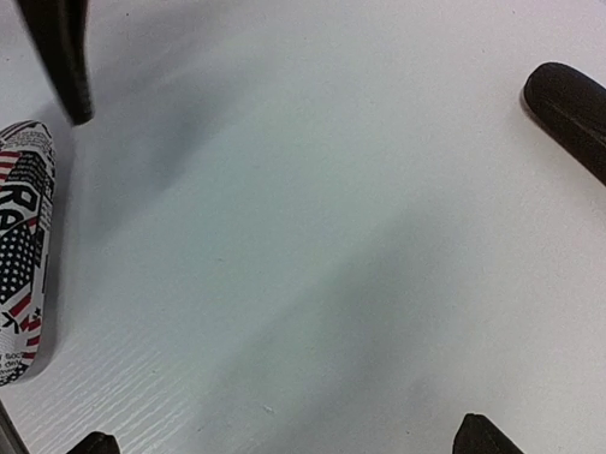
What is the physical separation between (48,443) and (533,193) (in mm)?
304

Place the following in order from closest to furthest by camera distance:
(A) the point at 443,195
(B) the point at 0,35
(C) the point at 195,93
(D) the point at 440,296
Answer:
(D) the point at 440,296 < (A) the point at 443,195 < (C) the point at 195,93 < (B) the point at 0,35

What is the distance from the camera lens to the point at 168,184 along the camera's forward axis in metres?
0.225

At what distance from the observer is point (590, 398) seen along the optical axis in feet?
0.565

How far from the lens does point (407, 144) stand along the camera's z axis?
24.4 cm

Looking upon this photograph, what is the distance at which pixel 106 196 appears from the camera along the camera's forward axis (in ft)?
0.722

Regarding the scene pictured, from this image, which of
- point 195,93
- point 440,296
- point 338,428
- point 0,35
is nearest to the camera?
point 338,428

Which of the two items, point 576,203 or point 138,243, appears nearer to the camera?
point 138,243

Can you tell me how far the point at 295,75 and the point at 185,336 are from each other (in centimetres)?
18.5

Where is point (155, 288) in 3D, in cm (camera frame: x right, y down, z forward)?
(-7.3, 3.1, 19.5)

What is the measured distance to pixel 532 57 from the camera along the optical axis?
302 millimetres

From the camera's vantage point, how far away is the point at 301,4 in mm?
317

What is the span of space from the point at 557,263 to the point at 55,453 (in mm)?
285

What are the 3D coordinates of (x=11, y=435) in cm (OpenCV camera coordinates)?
(-14.8, 10.6, 15.5)

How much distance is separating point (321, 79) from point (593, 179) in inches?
7.98

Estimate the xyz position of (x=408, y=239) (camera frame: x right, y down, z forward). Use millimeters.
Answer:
(55, 6, 213)

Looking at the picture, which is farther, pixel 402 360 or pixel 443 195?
pixel 443 195

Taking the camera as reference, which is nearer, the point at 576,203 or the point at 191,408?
the point at 191,408

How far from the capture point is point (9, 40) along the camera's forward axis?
1.004ft

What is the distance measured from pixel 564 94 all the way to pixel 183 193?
0.850ft

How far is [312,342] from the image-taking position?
0.609ft

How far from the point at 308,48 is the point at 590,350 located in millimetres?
270

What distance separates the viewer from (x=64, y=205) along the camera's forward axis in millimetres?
217
